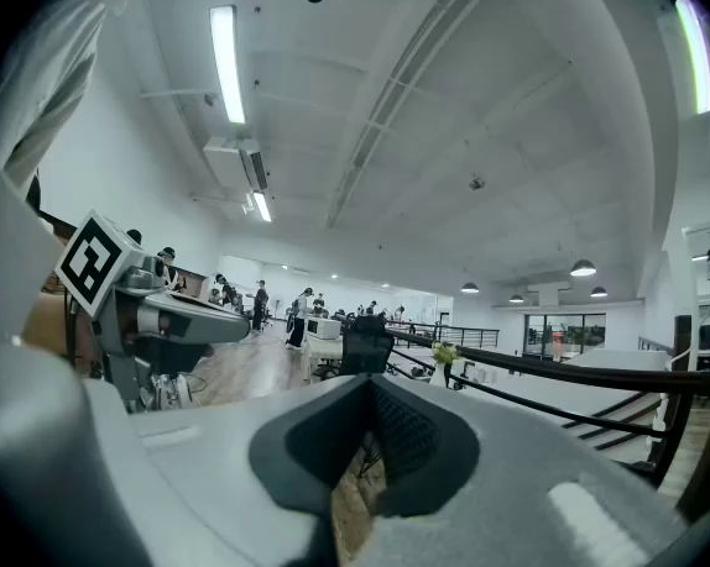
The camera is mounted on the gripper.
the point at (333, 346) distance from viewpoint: 200.4 cm
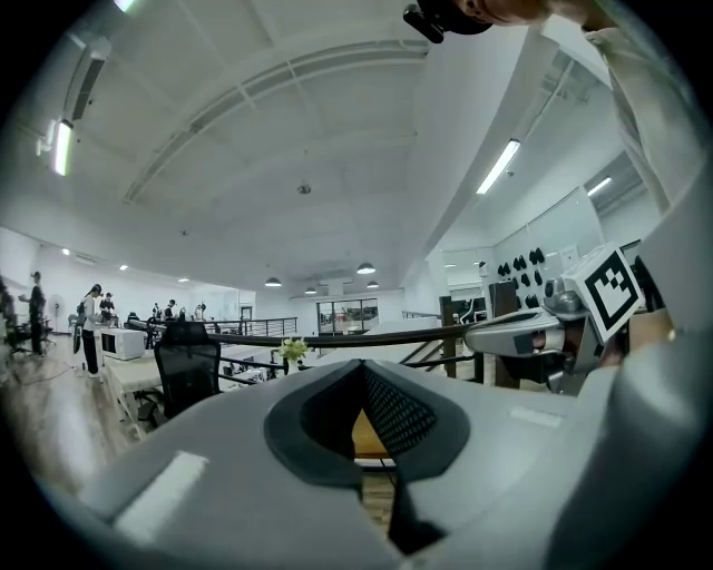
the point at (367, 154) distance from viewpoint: 229.2 cm
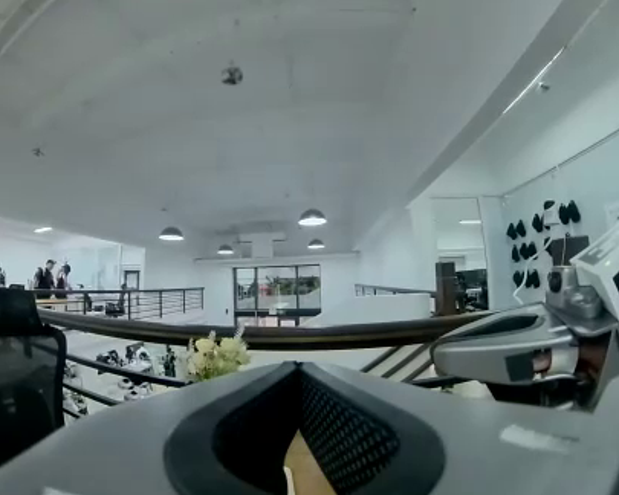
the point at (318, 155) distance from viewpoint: 386.8 cm
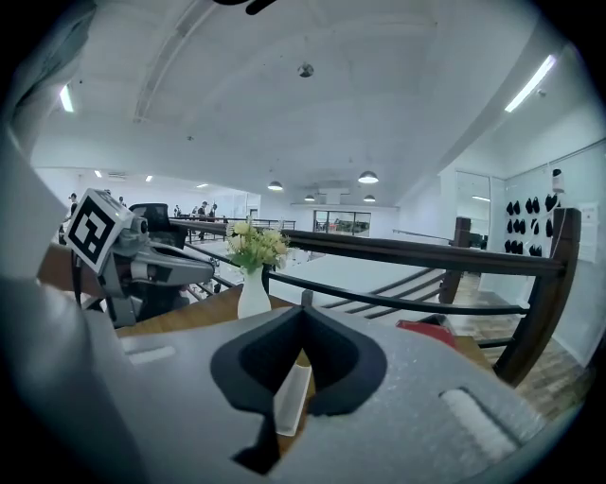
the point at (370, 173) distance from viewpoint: 315.8 cm
